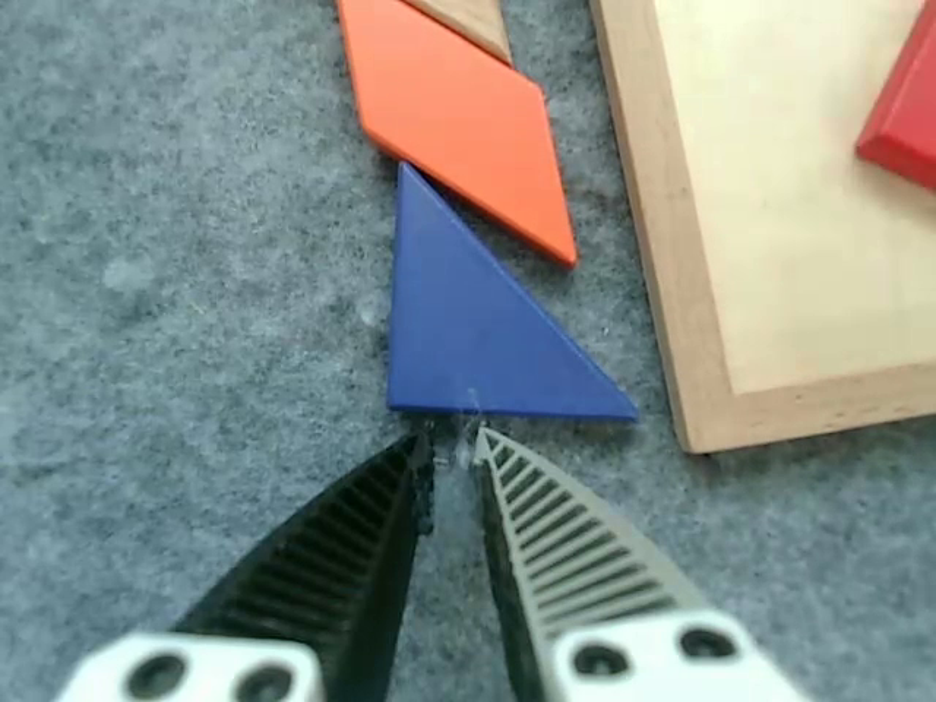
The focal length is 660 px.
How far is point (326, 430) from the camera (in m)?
0.13
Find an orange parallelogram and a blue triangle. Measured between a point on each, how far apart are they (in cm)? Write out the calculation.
Orange parallelogram: at (449, 110), depth ≈ 12.6 cm
Blue triangle: at (476, 347), depth ≈ 12.3 cm
Gap across the image ≈ 4.5 cm
Depth gap = 12.6 - 12.3 = 0.3 cm
Total distance = sqrt(gap across the image^2 + depth gap^2) = sqrt(4.5^2 + 0.3^2) = 4.5 cm
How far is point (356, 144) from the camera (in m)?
0.14
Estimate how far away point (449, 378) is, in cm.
12.3
